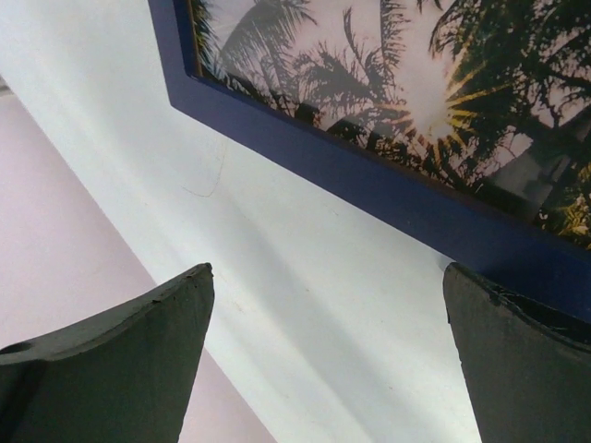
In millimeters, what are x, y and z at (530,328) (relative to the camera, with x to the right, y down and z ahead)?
(51, 23, 81)

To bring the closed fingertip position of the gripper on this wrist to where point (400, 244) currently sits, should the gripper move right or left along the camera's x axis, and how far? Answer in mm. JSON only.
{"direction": "right", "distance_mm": 30}

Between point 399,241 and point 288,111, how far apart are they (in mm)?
69

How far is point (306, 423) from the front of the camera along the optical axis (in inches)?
13.94

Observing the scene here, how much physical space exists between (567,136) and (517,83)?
1.8cm

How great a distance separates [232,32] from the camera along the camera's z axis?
0.162m

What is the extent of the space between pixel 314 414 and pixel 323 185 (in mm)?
243

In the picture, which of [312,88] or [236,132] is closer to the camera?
[312,88]

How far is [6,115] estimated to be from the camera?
55.8 cm

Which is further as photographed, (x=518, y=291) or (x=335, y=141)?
(x=335, y=141)

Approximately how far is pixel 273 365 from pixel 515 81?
0.995 ft

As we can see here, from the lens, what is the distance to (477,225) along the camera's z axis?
116 millimetres

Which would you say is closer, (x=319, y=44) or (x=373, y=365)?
(x=319, y=44)

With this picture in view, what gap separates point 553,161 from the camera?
0.095 meters

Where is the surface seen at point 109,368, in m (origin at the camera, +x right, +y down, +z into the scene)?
(-0.037, 0.030, 0.084)

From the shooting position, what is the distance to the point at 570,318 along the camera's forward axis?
0.281 feet

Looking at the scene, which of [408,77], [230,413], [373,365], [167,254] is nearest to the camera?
[408,77]

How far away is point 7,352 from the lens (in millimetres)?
83

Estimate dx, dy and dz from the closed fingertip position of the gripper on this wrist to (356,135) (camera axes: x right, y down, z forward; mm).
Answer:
(9, -50, -10)

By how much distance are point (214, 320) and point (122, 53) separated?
0.816 feet

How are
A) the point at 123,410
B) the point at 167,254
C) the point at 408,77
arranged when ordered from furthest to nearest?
the point at 167,254 → the point at 408,77 → the point at 123,410

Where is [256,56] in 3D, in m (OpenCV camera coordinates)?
(-0.015, -0.065, 0.158)

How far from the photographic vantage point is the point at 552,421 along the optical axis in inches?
2.86

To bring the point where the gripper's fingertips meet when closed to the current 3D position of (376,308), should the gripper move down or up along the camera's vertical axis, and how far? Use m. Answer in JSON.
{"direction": "down", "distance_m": 0.024}

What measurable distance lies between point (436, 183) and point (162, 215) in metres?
0.284

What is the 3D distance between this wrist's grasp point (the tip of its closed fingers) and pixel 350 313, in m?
0.073

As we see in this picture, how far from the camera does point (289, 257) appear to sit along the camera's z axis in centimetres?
23.1
